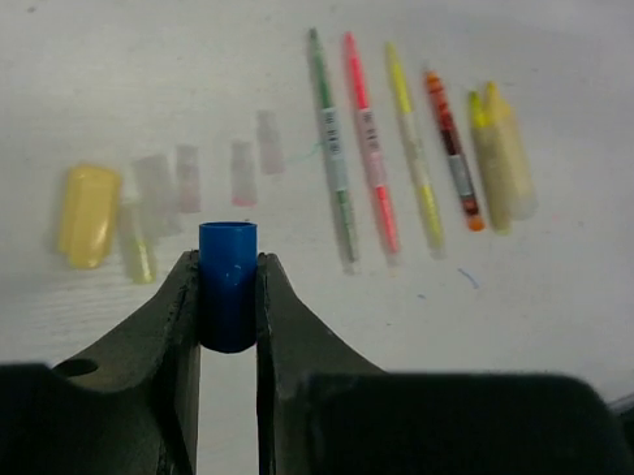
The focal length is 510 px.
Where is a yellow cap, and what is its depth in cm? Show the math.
Location: (91, 199)
Opposite edges: (81, 267), (96, 166)
Apparent span = sqrt((96 - 81)^2 + (267 - 166)^2) = 102 px
Actual span ≈ 4.4 cm
Depth = focal length * actual span / apparent span = 510 * 4.4 / 102 = 22.0 cm
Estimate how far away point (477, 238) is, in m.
0.358
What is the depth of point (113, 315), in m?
0.242
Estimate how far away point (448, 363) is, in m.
0.349
